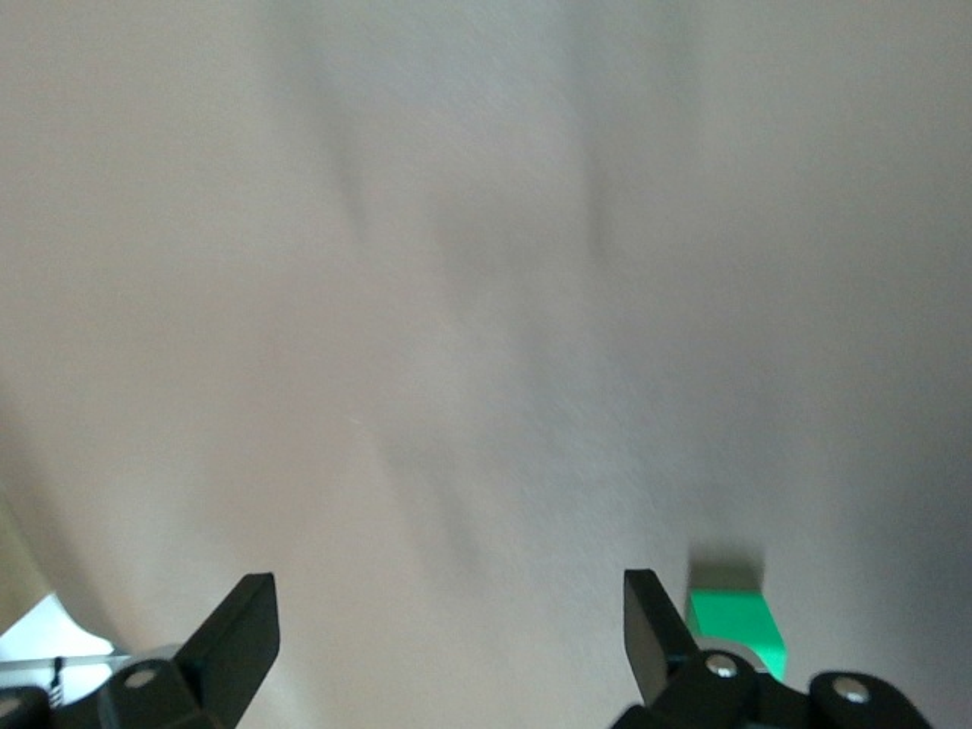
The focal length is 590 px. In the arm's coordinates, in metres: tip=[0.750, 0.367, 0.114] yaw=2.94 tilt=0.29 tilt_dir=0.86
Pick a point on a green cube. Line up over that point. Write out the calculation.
Green cube: pixel (737, 615)
Where the gripper would land: (497, 412)
Offset right in the image: about 0.114 m
Offset up in the image: about -0.093 m
Image right, in the arm's axes = (cos(yaw), sin(yaw)) = (cos(2.94), sin(2.94)) = (-0.980, 0.200)
Image up, in the arm's axes = (-sin(yaw), cos(yaw)) = (-0.200, -0.980)
Move = offset right * image right + offset up * image up = 0.114 * (-0.980, 0.200) + (-0.093) * (-0.200, -0.980) = (-0.093, 0.114) m
Goal = tip + move = (0.750, 0.367) + (-0.093, 0.114) = (0.657, 0.481) m
Length of the move = sqrt((-0.093)^2 + 0.114^2) = 0.147 m
Lined up before moving (within 0.02 m)? 0.147 >= 0.02, so no
